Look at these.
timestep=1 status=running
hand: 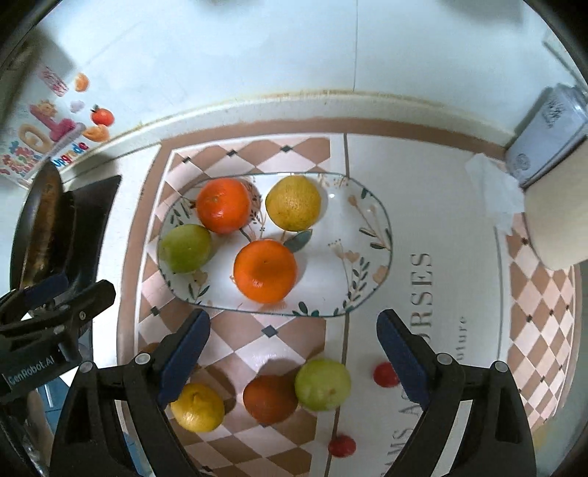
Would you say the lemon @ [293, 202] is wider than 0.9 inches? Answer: Yes.
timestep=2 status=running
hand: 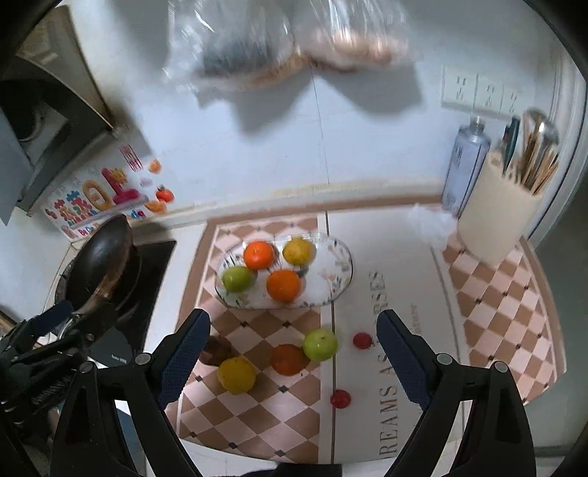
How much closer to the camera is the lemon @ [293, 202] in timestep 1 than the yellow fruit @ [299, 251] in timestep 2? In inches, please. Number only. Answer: 8.2
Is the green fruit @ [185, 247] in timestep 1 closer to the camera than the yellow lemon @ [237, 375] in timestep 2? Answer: Yes.
